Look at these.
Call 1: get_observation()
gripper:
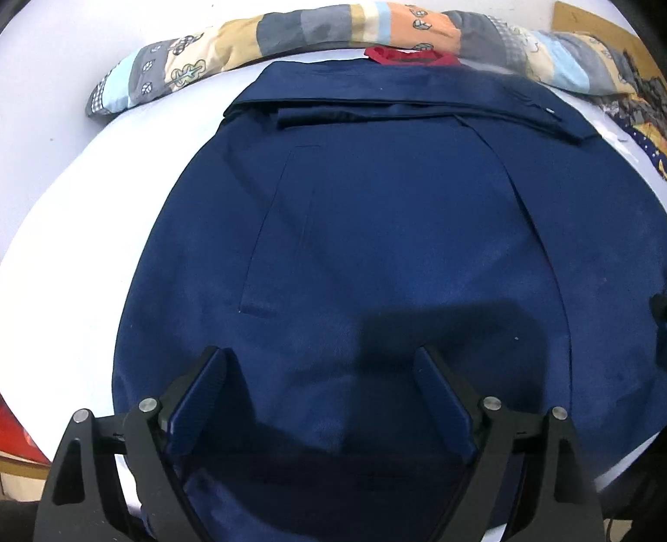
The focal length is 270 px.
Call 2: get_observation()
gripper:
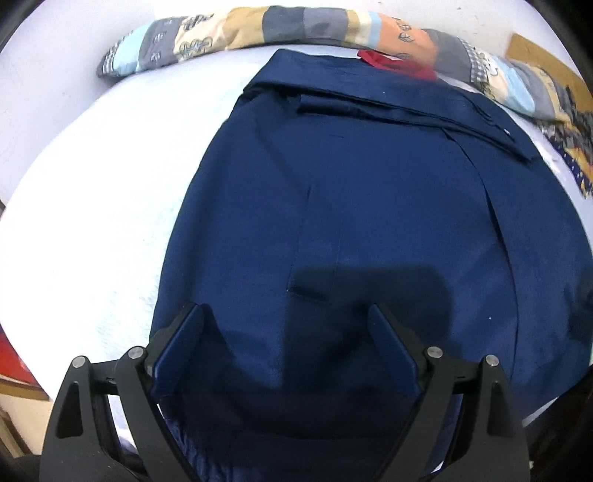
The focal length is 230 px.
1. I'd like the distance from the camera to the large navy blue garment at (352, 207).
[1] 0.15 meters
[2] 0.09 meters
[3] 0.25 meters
1
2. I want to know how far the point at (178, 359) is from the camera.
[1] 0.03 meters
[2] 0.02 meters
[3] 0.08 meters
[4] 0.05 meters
3
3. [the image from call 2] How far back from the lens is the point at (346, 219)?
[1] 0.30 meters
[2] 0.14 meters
2
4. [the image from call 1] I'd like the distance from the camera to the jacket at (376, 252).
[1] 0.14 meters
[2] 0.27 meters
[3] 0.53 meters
1
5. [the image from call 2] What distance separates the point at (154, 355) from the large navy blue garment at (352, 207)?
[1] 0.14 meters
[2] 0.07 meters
1
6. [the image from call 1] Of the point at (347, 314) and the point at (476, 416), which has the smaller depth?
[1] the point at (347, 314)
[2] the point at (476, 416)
2
